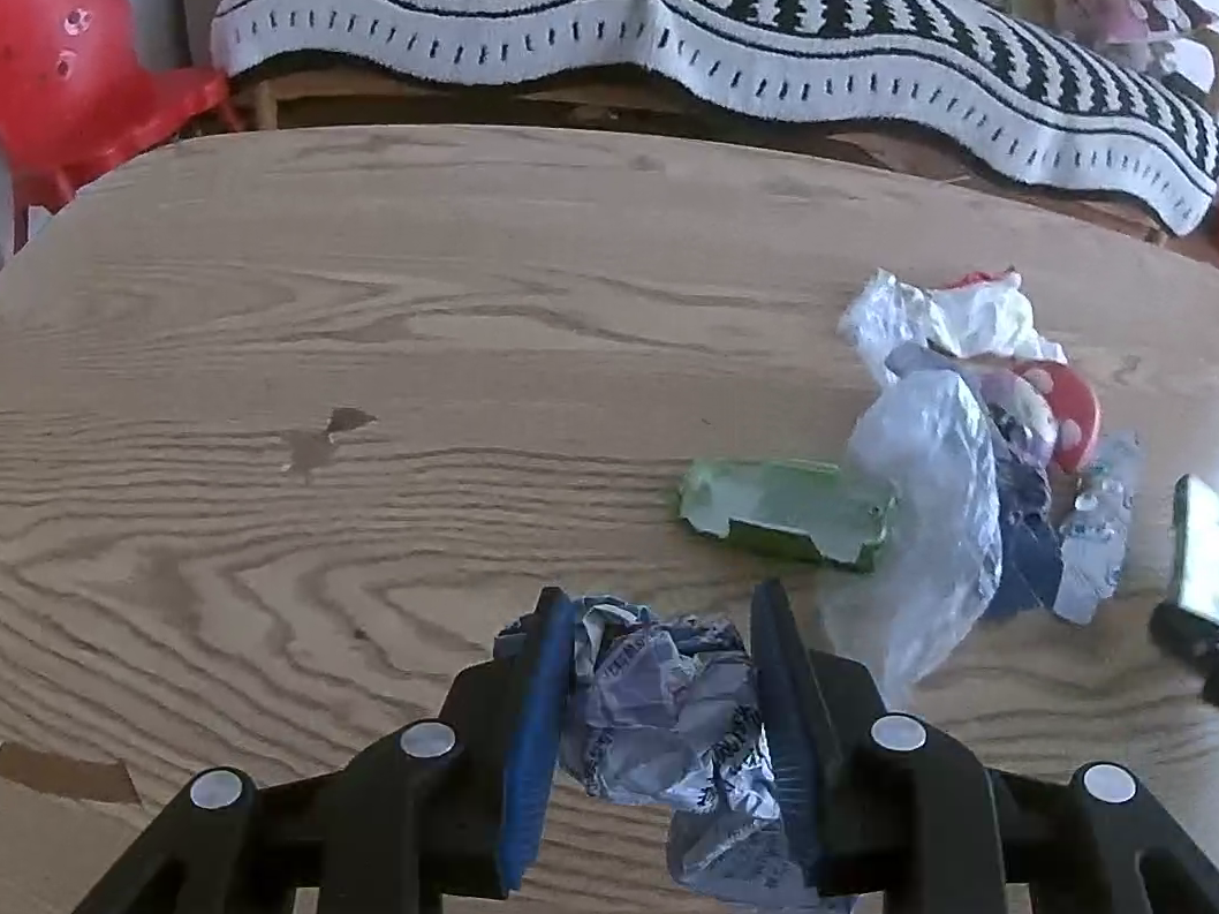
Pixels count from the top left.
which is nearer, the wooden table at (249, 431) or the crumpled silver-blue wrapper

That would be the crumpled silver-blue wrapper.

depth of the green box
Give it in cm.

24.4 centimeters.

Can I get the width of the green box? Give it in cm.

3.6 centimeters or so.

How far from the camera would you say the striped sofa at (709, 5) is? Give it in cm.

Around 80.4 centimeters.

